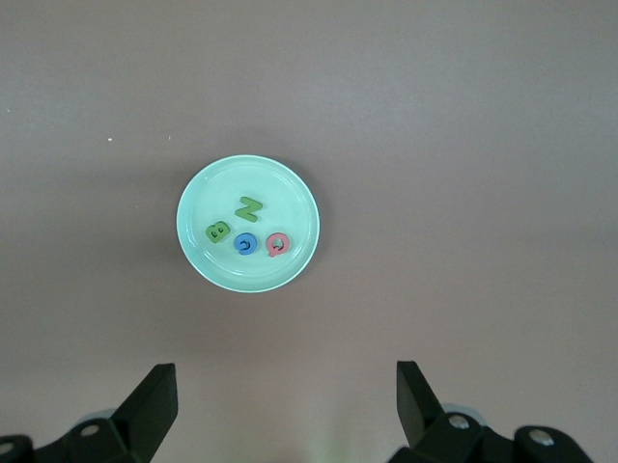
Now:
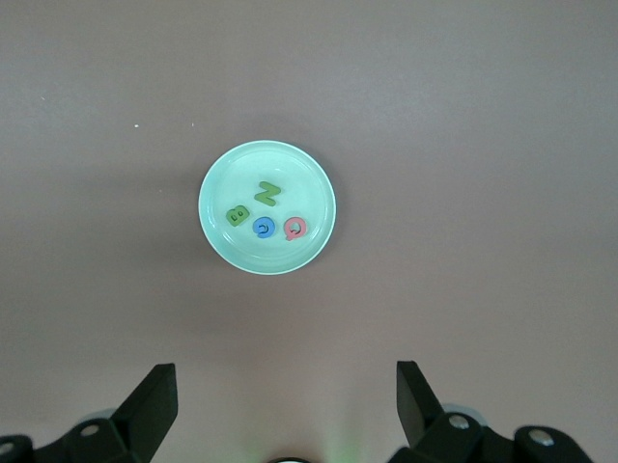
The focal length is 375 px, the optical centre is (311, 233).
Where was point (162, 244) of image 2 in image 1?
[140, 262]
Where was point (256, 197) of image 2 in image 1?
[237, 212]
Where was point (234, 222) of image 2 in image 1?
[214, 238]
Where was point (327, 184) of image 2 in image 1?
[311, 200]
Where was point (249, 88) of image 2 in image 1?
[228, 100]
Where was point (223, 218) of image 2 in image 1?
[203, 234]
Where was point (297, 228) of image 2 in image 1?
[280, 244]
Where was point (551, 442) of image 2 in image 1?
on the gripper
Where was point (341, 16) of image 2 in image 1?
[323, 26]
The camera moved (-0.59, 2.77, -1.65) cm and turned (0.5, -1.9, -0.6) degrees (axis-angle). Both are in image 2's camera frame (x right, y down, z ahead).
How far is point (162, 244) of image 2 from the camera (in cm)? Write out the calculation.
In image 1: (140, 262)
Lens distortion: small
Corrected for the turn = (140, 262) rotated by (-0.5, 1.9, 0.6) degrees = (154, 263)
Shift in y = 263 - 244 = 19 px
Pixels from centre = 263 - 233 = 30 px
Depth = (focal length * move down - pixels from centre * move ahead) / shift = (375 * 2.77 - 30 * (-1.65)) / 19 = (1038.75 - (-49.5)) / 19 = 1088.25 / 19 = 57.3 cm
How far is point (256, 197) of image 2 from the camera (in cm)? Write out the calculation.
In image 1: (237, 212)
Lens distortion: small
Corrected for the turn = (237, 212) rotated by (-0.5, 1.9, 0.6) degrees = (250, 215)
Shift in y = 215 - 197 = 18 px
Pixels from centre = 215 - 233 = -18 px
Depth = (focal length * move down - pixels from centre * move ahead) / shift = (375 * 2.77 - (-18) * (-1.65)) / 18 = (1038.75 - 29.7) / 18 = 1009.05 / 18 = 56.1 cm
